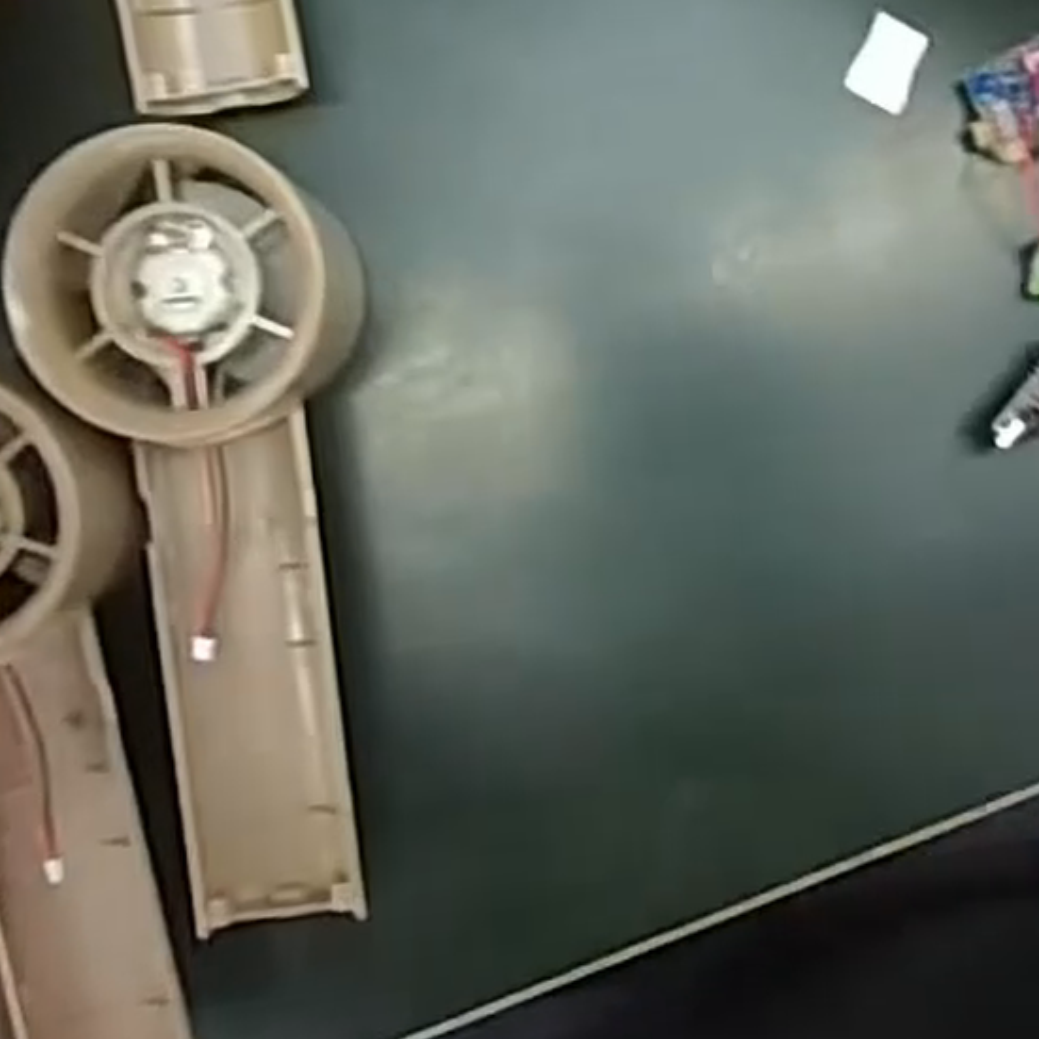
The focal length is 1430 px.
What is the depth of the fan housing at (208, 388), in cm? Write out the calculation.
Opposite edges: (115, 130), (362, 916)
Real size ≈ 16.0 cm
Apparent size = √((362 - 115)² + (916 - 130)²) = 824 px
Depth = focal length · real size / apparent size = 1430 · 16.0 / 824 = 27.8 cm
